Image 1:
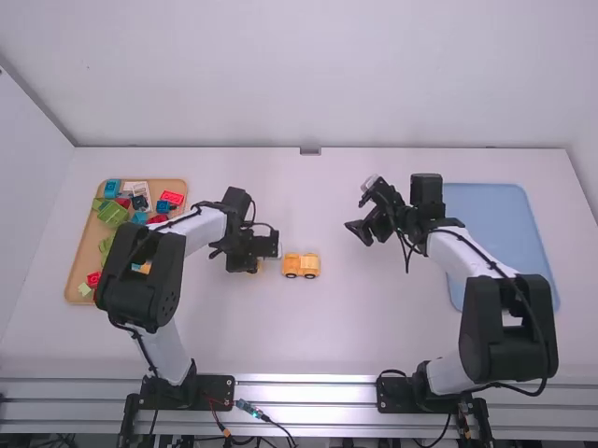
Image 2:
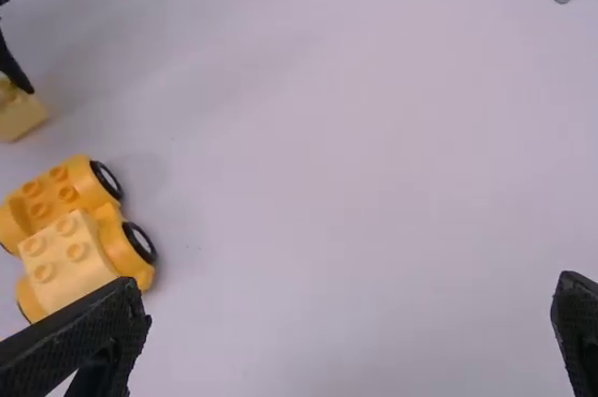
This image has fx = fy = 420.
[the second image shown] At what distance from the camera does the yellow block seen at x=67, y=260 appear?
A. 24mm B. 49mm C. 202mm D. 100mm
C. 202mm
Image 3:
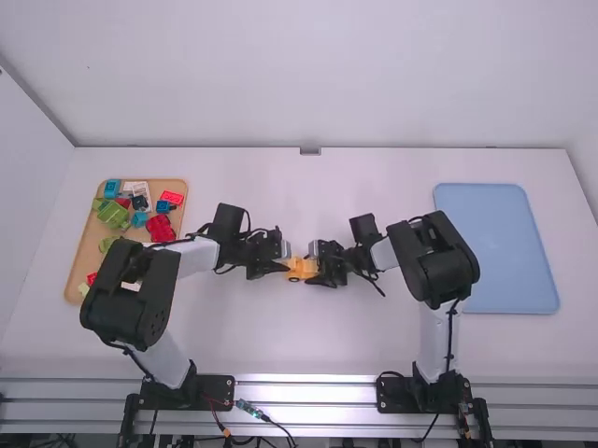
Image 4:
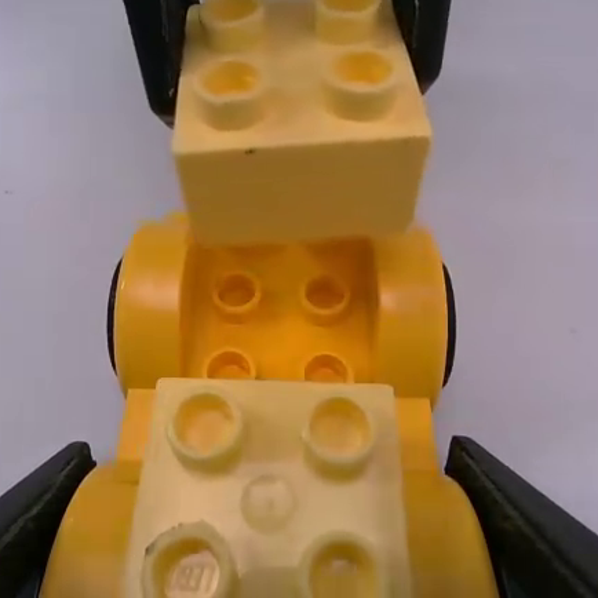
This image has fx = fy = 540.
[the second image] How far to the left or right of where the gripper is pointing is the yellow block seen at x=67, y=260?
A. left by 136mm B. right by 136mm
A. left by 136mm
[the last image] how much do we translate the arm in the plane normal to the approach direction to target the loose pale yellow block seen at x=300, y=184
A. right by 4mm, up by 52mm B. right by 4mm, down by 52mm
A. right by 4mm, up by 52mm
